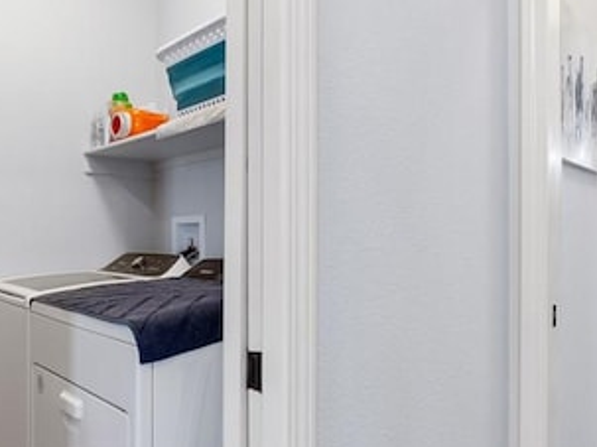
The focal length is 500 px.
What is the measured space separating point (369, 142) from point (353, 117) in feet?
0.19

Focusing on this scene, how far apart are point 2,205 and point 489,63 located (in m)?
1.99

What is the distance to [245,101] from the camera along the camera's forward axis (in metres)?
0.77

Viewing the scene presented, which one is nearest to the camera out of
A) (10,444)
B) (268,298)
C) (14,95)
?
(268,298)

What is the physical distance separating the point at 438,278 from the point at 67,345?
0.93m

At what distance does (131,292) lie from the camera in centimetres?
140

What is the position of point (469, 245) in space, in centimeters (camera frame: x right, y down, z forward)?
(39, 5, 114)

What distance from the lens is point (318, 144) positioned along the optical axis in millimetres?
782

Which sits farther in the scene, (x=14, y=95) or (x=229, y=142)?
(x=14, y=95)

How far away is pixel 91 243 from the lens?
240 centimetres

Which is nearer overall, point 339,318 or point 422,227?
point 339,318

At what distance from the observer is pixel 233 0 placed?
78cm

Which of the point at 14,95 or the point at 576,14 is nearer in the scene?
the point at 576,14

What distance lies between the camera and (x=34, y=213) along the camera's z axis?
2.23 metres

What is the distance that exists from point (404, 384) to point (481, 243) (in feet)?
1.37

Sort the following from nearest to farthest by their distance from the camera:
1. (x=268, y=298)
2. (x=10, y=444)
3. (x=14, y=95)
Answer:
(x=268, y=298)
(x=10, y=444)
(x=14, y=95)

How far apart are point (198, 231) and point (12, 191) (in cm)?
81

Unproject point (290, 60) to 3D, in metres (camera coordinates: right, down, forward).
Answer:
(-0.01, -0.24, 0.74)

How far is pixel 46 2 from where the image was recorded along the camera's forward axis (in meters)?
2.28

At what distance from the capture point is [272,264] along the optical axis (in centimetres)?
74

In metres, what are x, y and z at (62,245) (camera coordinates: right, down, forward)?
(-1.08, 0.10, 2.30)

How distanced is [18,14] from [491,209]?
2.13 m

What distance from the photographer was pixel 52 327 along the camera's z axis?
138 cm
